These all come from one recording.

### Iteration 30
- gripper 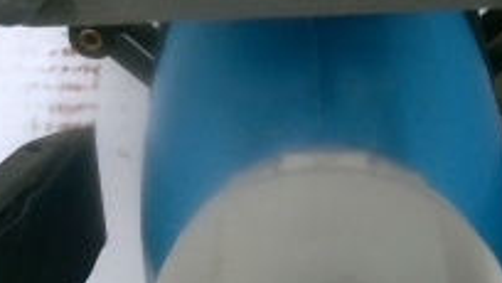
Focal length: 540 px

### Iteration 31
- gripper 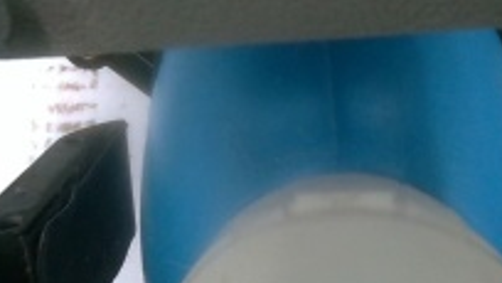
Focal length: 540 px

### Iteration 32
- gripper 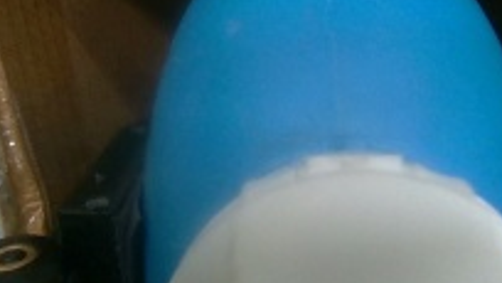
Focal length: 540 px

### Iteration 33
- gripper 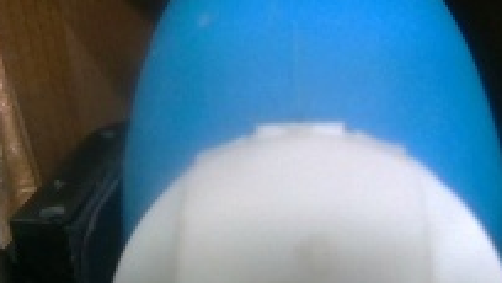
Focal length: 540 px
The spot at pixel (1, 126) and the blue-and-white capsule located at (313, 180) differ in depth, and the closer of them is the blue-and-white capsule located at (313, 180).
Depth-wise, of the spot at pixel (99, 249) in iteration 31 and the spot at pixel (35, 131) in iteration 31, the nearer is the spot at pixel (99, 249) in iteration 31.
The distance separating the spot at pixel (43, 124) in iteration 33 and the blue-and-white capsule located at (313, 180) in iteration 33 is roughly 0.046 m.
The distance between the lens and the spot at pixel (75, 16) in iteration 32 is 0.110 m.
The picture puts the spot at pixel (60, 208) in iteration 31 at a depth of 0.088 m.
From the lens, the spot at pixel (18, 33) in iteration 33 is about 0.090 m away.
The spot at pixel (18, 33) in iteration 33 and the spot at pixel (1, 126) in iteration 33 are 0.018 m apart.
